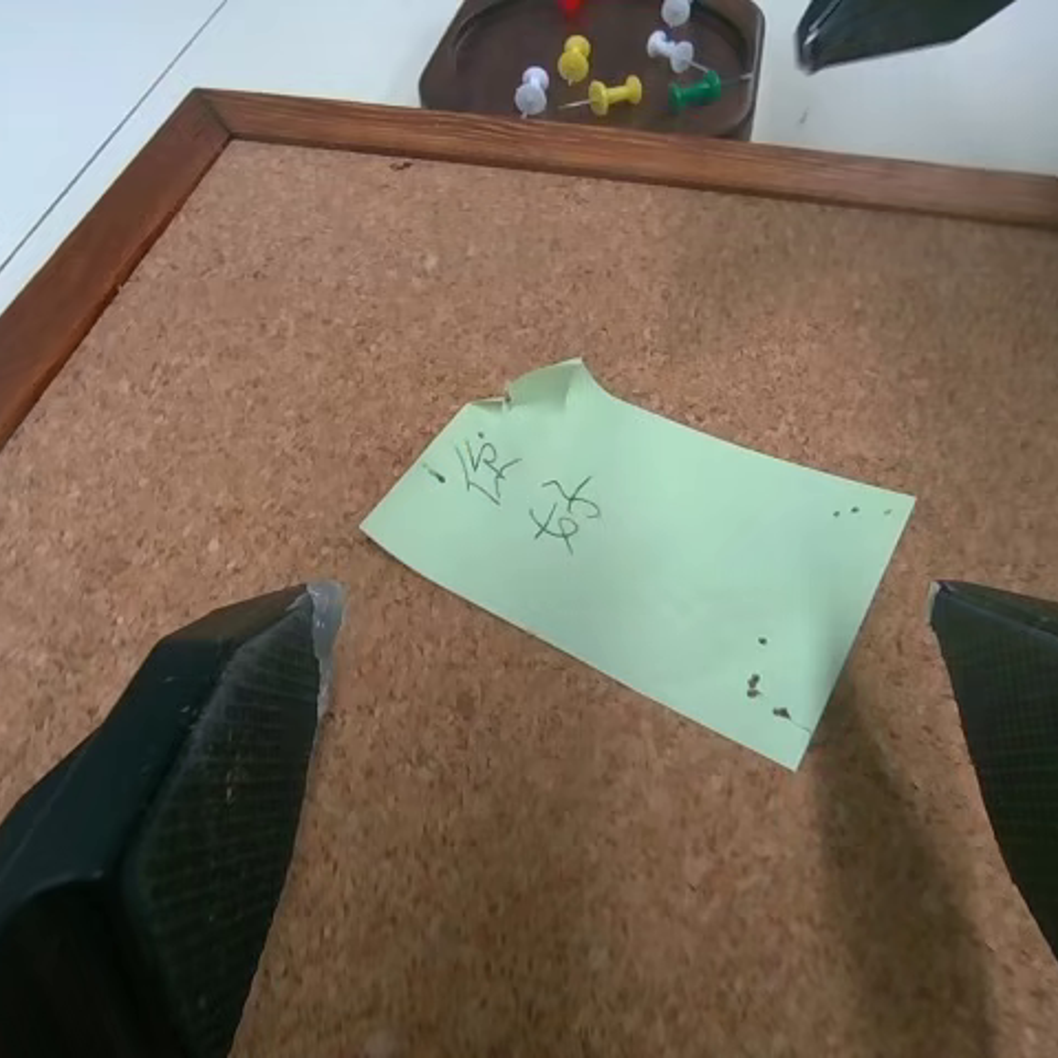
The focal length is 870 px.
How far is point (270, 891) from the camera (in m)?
0.081
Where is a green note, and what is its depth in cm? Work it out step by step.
Position in the image: (691, 563)
Edge pixels: (431, 445), (853, 633)
Apparent span = √((853 - 431)² + (633 - 445)²) = 462 px
Physical span ≈ 7.6 cm
Distance from the camera = focal length · physical span / apparent span = 870 · 7.6 / 462 = 14.3 cm
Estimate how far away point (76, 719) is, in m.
0.123
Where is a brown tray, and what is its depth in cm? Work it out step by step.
Position in the image: (497, 38)
Edge pixels: (441, 41), (757, 71)
Apparent span = √((757 - 441)² + (71 - 41)²) = 317 px
Physical span ≈ 8.7 cm
Distance from the camera = focal length · physical span / apparent span = 870 · 8.7 / 317 = 23.9 cm
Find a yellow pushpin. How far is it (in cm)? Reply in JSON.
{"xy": [574, 65], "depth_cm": 22.4}
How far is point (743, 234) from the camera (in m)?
0.186
